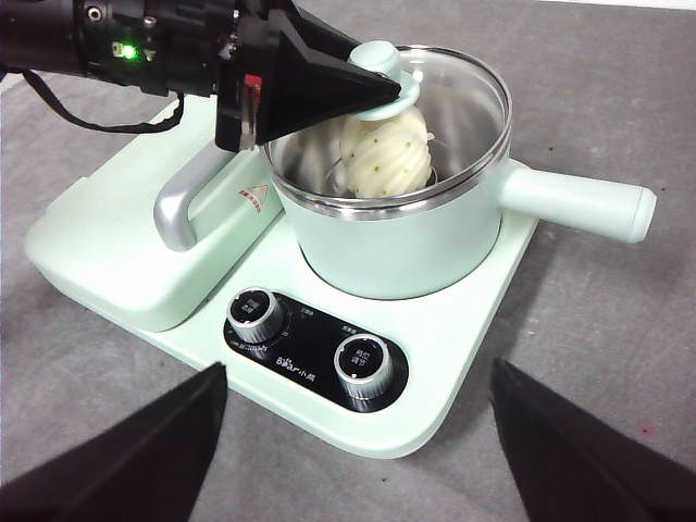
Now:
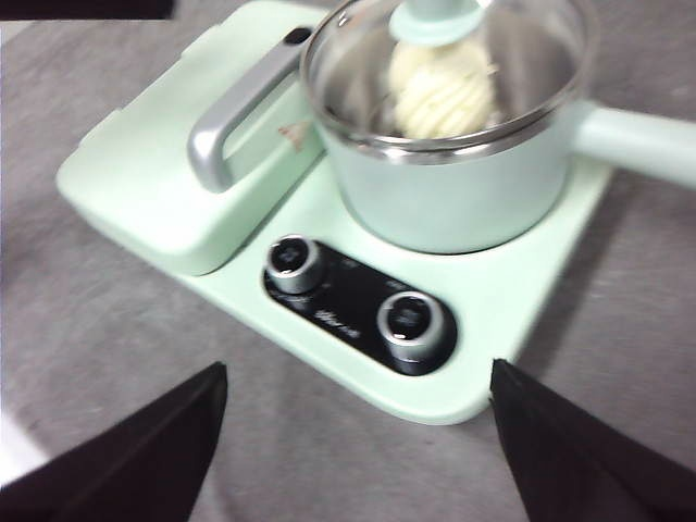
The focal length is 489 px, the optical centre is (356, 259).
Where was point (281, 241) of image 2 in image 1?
[242, 294]
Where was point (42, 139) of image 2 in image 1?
[5, 206]
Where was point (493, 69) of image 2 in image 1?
[429, 136]
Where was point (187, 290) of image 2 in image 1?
[150, 347]
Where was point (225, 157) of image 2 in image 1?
[190, 217]
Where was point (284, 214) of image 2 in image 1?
[245, 269]
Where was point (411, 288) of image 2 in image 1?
[363, 331]
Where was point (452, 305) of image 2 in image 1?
[401, 344]
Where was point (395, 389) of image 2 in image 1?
[351, 427]
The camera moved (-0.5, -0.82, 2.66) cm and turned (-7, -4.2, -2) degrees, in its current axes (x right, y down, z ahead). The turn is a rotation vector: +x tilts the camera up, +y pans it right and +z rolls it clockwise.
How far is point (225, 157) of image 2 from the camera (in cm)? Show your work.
Match in image 1: (190, 217)
Lens distortion: small
Without the rotation = (190, 217) rotated by (7, 4.2, 2) degrees = (229, 152)
Disparity in y = 152 − 157 = -5 px, too small to triangulate
Depth ≈ 32.1 cm
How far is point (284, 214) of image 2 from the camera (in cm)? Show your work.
Match in image 1: (245, 269)
Lens distortion: small
Without the rotation = (245, 269) rotated by (7, 4.2, 2) degrees = (282, 206)
Disparity in y = 206 − 214 = -8 px, too small to triangulate
Depth ≈ 34.8 cm
